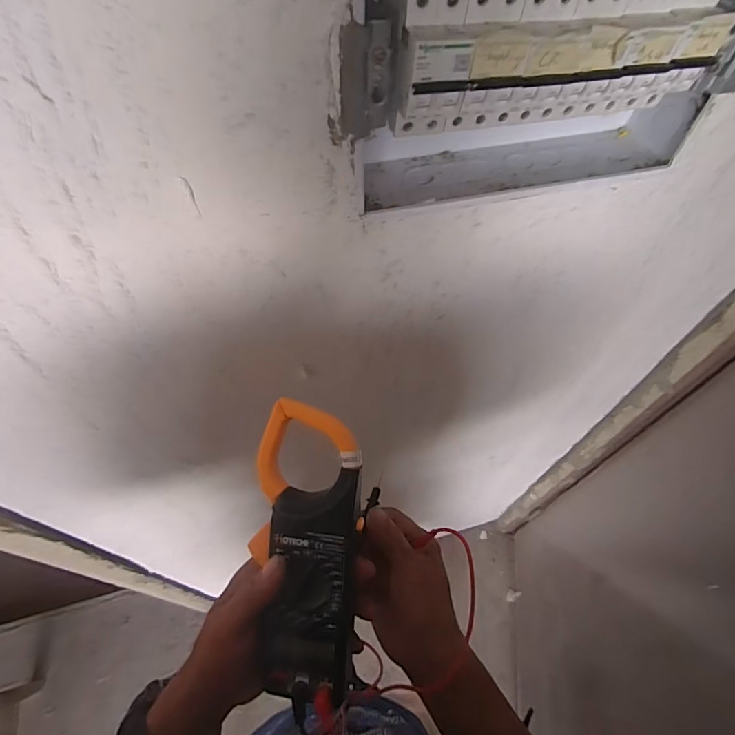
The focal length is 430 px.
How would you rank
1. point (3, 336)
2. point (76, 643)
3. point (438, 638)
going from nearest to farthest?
1. point (3, 336)
2. point (438, 638)
3. point (76, 643)

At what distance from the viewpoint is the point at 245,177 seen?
26.9 cm

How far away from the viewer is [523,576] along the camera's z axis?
1.384m

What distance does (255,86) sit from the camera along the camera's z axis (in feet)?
0.749

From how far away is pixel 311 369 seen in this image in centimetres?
46.1

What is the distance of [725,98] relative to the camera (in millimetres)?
311

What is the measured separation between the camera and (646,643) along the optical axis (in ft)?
2.532

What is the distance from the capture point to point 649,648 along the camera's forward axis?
30.02 inches

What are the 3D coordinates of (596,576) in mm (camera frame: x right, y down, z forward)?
(488, 439, 925)

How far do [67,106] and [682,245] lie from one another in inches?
21.97

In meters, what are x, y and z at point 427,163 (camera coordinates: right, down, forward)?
(0.052, -0.176, 0.362)

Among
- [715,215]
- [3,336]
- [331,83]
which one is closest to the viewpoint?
[331,83]

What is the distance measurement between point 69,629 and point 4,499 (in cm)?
120.1

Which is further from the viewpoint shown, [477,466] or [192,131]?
[477,466]

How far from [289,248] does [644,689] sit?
0.950 m

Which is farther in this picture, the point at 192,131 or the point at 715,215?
the point at 715,215

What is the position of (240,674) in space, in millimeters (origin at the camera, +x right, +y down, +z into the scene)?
(-96, 232, 343)

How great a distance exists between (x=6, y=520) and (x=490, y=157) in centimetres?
68.1

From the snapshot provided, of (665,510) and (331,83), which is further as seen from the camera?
(665,510)

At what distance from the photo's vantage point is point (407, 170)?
0.355 m

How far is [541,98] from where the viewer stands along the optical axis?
0.273 meters

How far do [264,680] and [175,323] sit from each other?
0.289 meters

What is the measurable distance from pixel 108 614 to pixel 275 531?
57.20 inches
